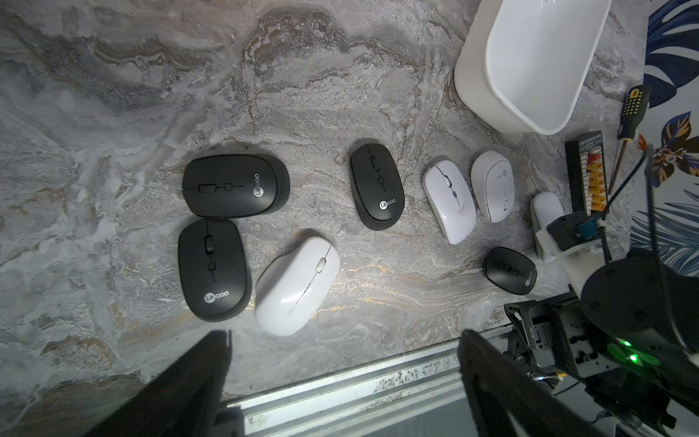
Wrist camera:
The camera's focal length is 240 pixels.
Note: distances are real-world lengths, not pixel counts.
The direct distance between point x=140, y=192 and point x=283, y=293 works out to 16.1 centimeters.
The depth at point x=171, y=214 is 23.9 centimeters.
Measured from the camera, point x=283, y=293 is 25.0 centimeters away.
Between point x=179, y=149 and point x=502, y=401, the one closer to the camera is point x=502, y=401.
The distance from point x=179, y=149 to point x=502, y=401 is 28.6 centimeters.
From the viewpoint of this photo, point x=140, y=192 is 22.9 centimeters away.
